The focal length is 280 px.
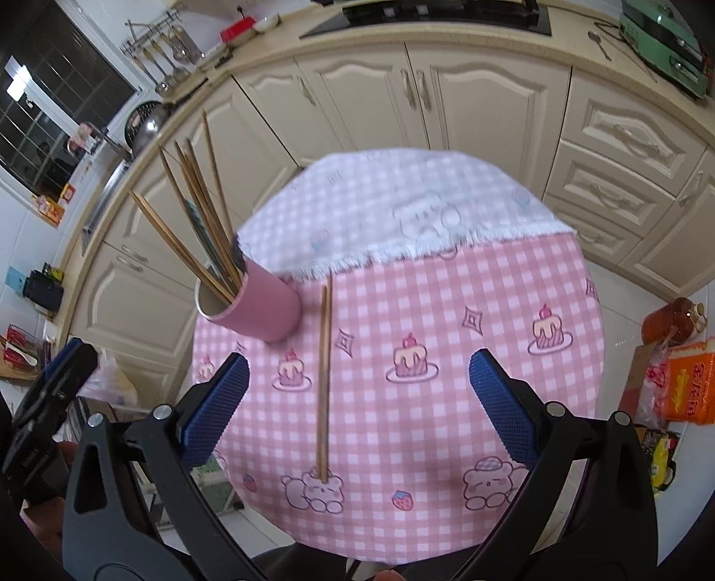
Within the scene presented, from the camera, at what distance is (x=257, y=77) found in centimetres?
84.3

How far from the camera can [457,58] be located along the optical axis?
472 millimetres

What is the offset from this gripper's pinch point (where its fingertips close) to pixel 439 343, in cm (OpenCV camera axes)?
(8.2, 3.4, 14.6)

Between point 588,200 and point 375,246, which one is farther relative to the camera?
point 588,200

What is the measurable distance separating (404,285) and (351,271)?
0.070m

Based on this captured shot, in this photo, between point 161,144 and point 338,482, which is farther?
point 161,144

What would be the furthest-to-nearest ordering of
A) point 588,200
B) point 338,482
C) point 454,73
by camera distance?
point 588,200, point 454,73, point 338,482

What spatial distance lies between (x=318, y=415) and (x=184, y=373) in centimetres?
138.5

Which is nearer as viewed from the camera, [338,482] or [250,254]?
[338,482]

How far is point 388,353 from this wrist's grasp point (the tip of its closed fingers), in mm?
169

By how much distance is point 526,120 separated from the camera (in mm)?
526

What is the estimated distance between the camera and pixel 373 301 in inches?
12.53

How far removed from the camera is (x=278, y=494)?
0.832 feet

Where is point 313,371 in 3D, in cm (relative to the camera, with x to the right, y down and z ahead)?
(-5.5, 11.3, 30.8)

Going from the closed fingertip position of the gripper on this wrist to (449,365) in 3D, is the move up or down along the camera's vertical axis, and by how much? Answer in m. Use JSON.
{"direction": "down", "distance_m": 0.056}

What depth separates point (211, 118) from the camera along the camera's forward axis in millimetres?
900

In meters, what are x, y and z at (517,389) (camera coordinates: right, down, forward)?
(0.054, 0.039, 0.078)

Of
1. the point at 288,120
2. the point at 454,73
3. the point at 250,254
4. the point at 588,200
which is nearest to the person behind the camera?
the point at 250,254

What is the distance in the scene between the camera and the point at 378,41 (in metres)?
0.519

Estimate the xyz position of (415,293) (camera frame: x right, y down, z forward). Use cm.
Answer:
(6.2, 2.0, 30.5)

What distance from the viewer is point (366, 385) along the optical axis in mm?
283

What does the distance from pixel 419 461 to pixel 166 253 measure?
1.196m

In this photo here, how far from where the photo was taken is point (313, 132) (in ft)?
3.517

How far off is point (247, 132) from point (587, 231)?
1.458 metres

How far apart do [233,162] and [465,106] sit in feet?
3.282

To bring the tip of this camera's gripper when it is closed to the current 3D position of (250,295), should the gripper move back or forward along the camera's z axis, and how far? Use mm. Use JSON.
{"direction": "forward", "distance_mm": 129}

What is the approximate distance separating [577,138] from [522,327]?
1.915 feet
